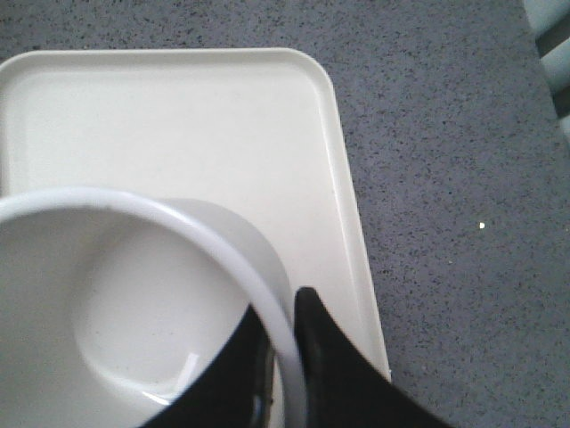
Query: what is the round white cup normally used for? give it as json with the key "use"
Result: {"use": "drinking"}
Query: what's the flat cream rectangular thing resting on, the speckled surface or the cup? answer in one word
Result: surface
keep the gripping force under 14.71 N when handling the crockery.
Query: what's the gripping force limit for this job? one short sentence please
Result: the gripping force has to stay under 14.71 N.
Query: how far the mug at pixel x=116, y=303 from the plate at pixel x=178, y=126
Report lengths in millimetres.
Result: 160
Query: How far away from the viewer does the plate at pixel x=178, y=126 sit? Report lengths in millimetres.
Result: 291
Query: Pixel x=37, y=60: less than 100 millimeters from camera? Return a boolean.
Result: false
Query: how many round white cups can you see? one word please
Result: one
